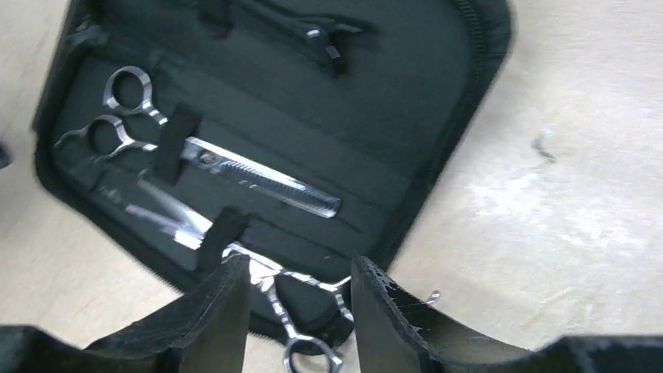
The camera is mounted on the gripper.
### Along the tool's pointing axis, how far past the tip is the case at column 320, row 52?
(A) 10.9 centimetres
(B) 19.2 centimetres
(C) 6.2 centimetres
(A) 10.9 centimetres

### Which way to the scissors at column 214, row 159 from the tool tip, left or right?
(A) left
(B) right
(A) left

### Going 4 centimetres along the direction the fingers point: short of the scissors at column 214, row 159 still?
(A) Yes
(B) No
(A) Yes

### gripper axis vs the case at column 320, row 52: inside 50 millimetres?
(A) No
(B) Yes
(B) Yes

